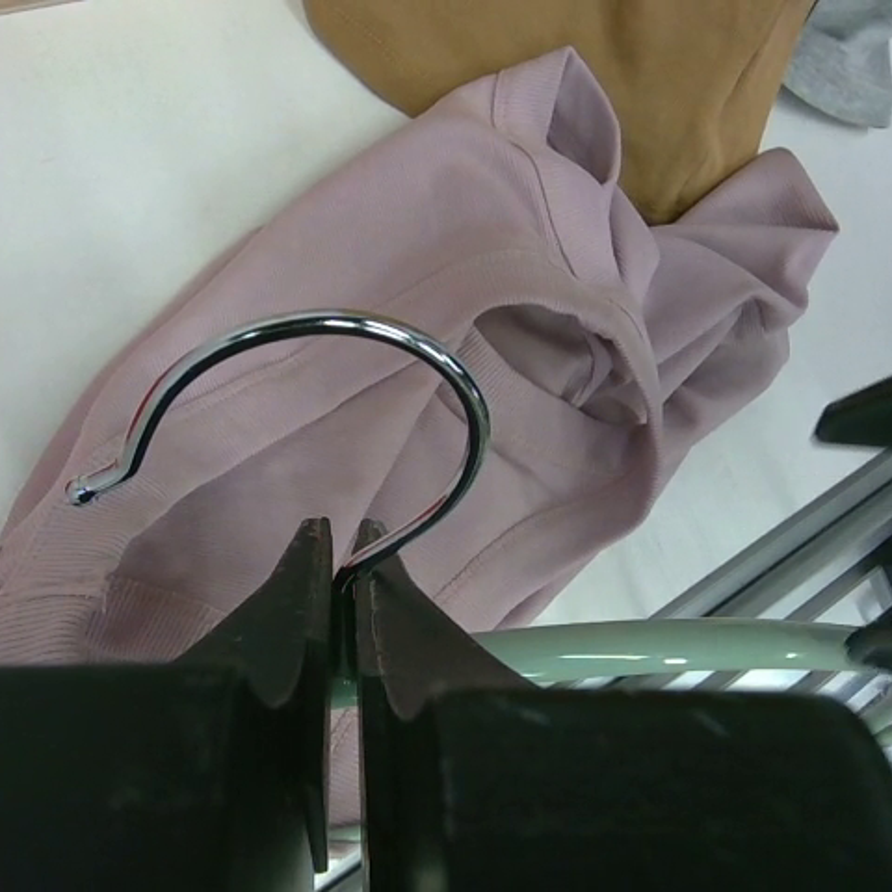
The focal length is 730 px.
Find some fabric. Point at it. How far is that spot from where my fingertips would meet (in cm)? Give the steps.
Where the fingertips would meet: pixel (344, 540), depth ~ 14.9 cm
Fabric: pixel (614, 335), depth ~ 24.5 cm
Ahead = object depth - fingertip depth = 24.5 - 14.9 = 9.6 cm
Right of the fingertips ~ 9.2 cm
Down from the fingertips ~ -5.7 cm
Distance = sqrt(ahead**2 + right**2 + down**2) = sqrt(9.6**2 + 9.2**2 + (-5.7)**2) = 14.5 cm
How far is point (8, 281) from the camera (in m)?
0.248
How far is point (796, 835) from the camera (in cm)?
2.9
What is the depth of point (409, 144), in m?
0.261
